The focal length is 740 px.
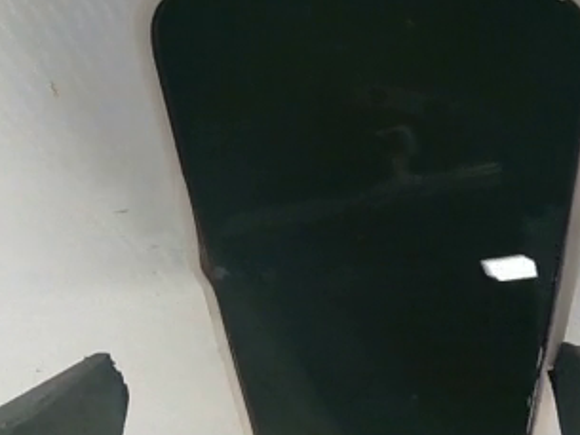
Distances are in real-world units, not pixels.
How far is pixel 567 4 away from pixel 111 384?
0.103 metres

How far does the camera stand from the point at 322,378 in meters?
0.172

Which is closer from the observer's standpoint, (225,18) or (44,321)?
(225,18)

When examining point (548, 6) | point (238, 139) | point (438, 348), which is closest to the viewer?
point (548, 6)

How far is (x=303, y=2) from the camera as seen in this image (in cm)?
11.5

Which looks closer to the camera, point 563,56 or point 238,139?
point 563,56

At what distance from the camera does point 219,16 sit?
120mm

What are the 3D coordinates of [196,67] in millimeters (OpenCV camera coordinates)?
(-15, -25, 127)

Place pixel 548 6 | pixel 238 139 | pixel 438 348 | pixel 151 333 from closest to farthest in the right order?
pixel 548 6 → pixel 238 139 → pixel 438 348 → pixel 151 333

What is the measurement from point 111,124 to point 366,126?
55 millimetres

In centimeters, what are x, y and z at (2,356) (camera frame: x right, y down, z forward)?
(-8.2, 4.0, 21.7)

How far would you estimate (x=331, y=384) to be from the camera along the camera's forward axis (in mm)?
173

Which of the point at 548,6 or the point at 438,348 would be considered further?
the point at 438,348

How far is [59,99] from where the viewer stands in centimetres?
15.2

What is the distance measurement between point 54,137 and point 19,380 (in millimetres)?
97

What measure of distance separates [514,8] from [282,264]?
6.8 centimetres

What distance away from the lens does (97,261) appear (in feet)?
0.593

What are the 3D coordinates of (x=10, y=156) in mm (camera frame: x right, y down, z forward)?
(-60, -13, 165)

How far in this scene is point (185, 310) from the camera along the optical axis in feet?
0.607

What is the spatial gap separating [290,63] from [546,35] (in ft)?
0.131

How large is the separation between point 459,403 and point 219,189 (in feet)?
0.245

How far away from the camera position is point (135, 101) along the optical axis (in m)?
0.148

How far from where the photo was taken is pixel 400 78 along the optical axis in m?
0.119
